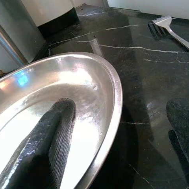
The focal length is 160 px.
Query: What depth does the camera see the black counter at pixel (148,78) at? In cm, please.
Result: 16.5cm.
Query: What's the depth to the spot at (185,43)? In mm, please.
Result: 183mm.
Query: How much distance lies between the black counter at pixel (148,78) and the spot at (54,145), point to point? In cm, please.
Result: 13.0cm.
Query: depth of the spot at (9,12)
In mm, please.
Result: 258mm.
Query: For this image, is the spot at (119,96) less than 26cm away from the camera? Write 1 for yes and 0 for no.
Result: 1
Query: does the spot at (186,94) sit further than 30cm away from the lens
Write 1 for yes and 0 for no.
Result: 0
